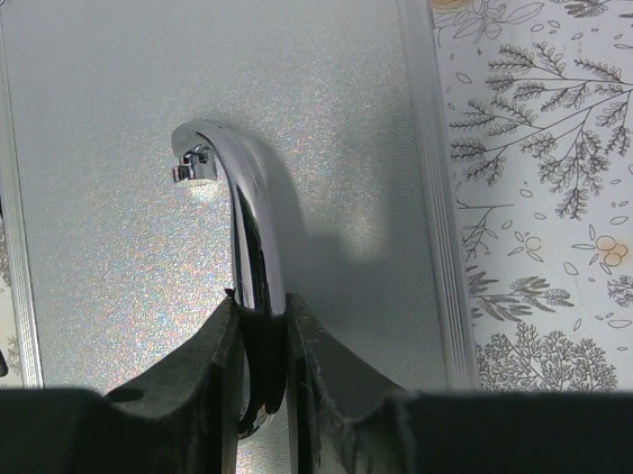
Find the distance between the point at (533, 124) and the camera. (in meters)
0.294 meters
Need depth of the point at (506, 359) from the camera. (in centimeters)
29.7 centimeters
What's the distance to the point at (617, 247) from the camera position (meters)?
0.288 meters
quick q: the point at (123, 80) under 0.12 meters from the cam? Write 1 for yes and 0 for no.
0
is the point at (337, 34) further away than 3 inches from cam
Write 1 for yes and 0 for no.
1
